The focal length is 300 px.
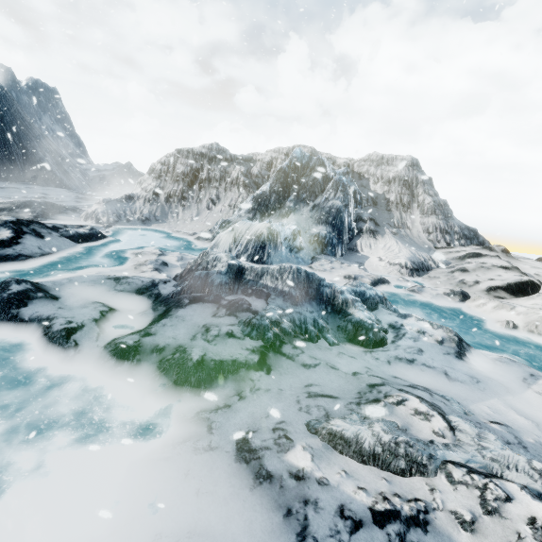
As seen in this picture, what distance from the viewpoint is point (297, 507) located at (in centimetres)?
278

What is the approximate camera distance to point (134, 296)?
22.6ft

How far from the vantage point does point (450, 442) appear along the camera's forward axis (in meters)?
3.61

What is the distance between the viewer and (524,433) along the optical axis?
13.8ft

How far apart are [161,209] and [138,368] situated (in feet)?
47.4

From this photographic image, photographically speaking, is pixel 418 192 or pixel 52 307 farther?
pixel 418 192

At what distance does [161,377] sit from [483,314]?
8868 millimetres

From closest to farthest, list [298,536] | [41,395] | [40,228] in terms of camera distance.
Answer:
1. [298,536]
2. [41,395]
3. [40,228]

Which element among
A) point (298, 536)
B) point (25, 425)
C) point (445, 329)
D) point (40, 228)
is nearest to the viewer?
point (298, 536)

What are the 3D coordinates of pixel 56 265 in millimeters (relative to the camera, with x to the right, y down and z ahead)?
(-6382, -172, 8737)

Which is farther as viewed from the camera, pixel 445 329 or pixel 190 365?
pixel 445 329

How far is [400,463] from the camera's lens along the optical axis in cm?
320

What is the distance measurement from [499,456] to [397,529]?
1559mm

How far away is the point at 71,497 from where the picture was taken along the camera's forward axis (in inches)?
114

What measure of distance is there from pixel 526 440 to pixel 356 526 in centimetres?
292

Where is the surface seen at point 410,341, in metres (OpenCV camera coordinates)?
(2.77, 1.39, 6.20)

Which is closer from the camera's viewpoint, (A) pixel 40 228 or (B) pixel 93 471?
(B) pixel 93 471

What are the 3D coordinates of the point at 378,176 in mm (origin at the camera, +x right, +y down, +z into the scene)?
(6530, -5857, 18512)

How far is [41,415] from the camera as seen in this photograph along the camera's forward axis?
3767mm

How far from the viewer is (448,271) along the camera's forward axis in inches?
475

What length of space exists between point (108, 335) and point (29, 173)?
32.9 m

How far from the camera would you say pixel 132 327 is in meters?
5.68

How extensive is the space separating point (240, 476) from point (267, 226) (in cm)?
965
